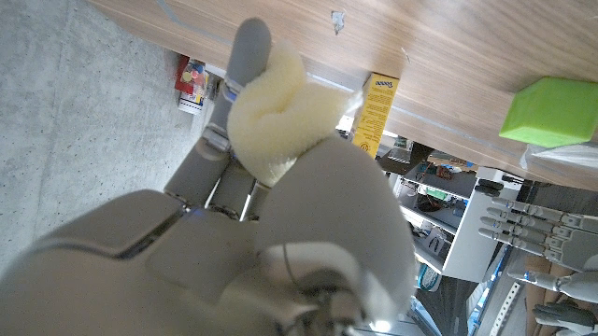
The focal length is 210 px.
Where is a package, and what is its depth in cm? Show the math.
Position in the image: (380, 85)
Endpoints: (359, 110), (386, 118)
Span in pixels = √((386 − 359)² + (118 − 110)²) = 28 px
Physical span ≈ 4.5 cm
Depth = focal length × physical span / span in pixels = 210 × 4.5 / 28 = 33.8 cm
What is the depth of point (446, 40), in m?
0.22
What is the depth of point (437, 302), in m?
2.15
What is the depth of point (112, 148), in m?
0.67
